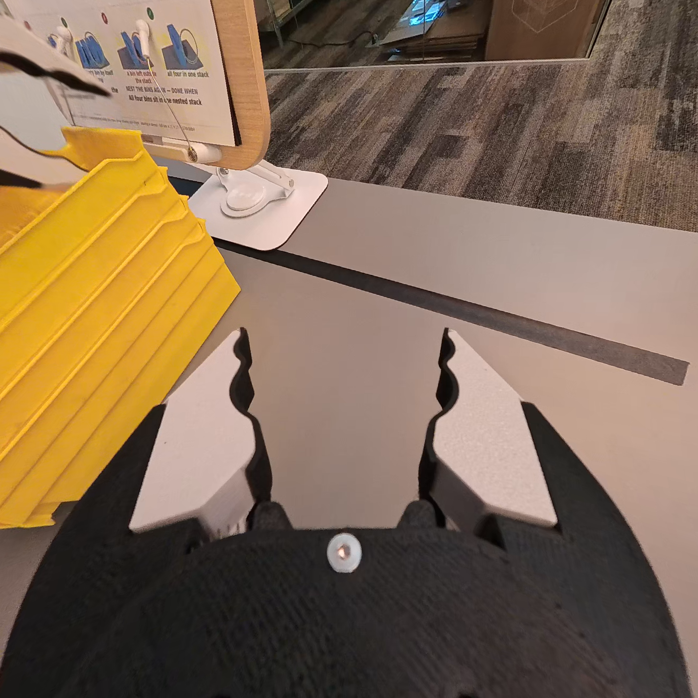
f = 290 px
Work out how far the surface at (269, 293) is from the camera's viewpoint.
Estimated at 36.6 centimeters.
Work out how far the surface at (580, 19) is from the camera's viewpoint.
Estimated at 159.4 centimeters.
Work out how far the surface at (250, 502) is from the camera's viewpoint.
Estimated at 7.2 centimeters.
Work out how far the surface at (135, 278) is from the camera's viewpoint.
Estimated at 25.0 centimeters.
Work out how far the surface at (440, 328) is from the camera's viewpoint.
Estimated at 30.1 centimeters.
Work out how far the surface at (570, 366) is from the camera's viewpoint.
Estimated at 26.0 centimeters.
